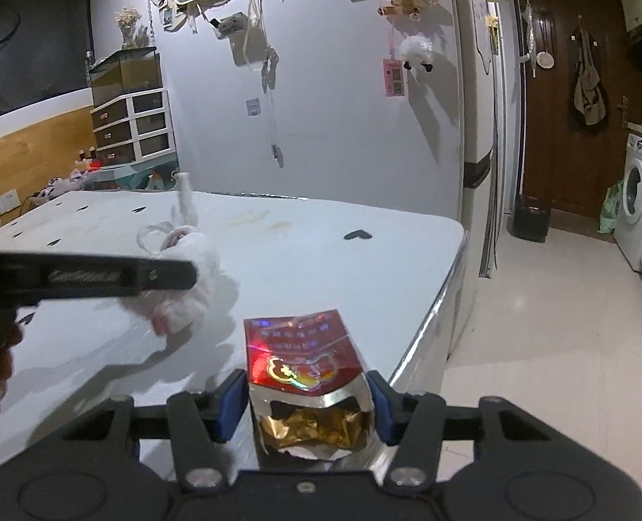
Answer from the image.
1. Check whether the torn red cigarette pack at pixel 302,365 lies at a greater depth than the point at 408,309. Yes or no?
no
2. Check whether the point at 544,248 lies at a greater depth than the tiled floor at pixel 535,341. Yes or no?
yes
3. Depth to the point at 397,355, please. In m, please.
0.193
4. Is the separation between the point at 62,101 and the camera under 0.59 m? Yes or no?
no
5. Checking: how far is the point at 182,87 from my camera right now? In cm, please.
119.4
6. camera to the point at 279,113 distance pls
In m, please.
1.041
